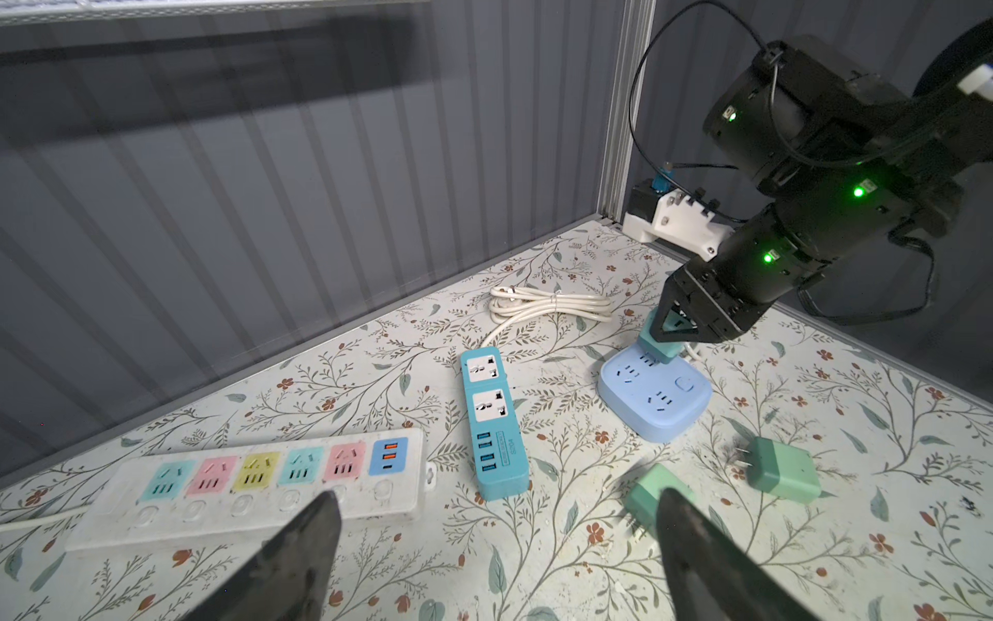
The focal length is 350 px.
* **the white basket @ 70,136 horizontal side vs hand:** not visible
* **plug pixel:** 658,347
